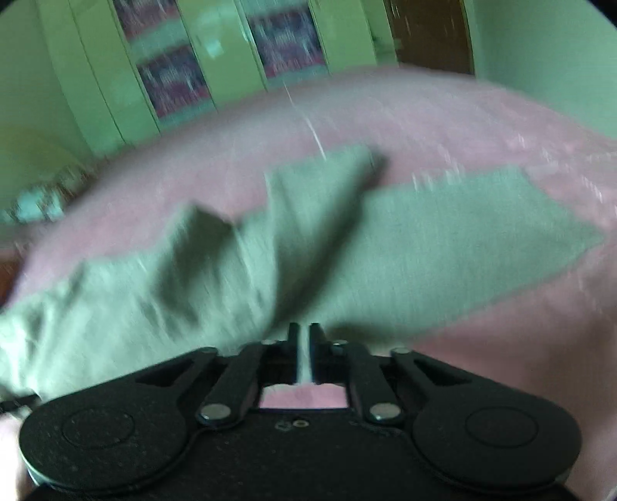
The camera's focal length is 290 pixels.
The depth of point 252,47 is 142.0 cm.
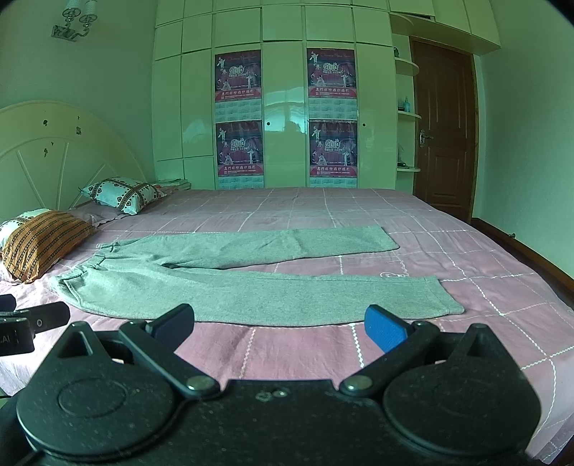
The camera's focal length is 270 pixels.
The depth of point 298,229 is 83.5 cm.
